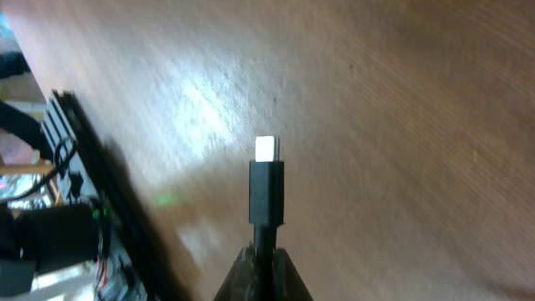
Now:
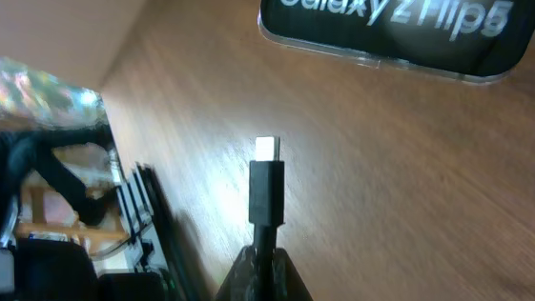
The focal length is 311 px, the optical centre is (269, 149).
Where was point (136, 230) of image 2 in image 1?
[62, 162]
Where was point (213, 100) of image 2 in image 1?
[118, 4]
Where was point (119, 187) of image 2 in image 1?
[42, 118]
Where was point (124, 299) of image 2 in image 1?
[50, 233]
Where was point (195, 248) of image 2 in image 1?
[126, 172]
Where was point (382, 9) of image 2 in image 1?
out of view
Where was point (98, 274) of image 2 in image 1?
[15, 213]
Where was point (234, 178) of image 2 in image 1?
[151, 94]
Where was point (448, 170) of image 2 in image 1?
[361, 58]
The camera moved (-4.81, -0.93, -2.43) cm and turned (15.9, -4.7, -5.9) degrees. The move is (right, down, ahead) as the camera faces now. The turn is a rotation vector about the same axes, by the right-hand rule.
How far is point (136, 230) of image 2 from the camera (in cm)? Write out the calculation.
Match in image 1: (62, 162)
Lens distortion: small
With the camera's turn undone = (62, 162) rotated by (-15.9, 4.7, 5.9) degrees = (85, 228)
Shift in x = 85 - 136 = -51 px
Pixels from centre = 85 - 269 = -184 px
Depth = (focal length · move right - pixels from centre · move ahead) / shift = (311 · (-4.81) - (-184) · (-2.43)) / (-51) = (-1495.91 - 447.12) / (-51) = -1943.03 / (-51) = 38.1 cm
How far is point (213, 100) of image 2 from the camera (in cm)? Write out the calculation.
Match in image 1: (118, 4)
Lens distortion: small
With the camera's turn undone = (118, 4) rotated by (-15.9, 4.7, 5.9) degrees = (169, 91)
Shift in x = 169 - 213 = -44 px
Pixels from centre = 169 - 269 = -100 px
Depth = (focal length · move right - pixels from centre · move ahead) / shift = (311 · (-4.81) - (-100) · (-2.43)) / (-44) = (-1495.91 - 243) / (-44) = -1738.91 / (-44) = 39.5 cm
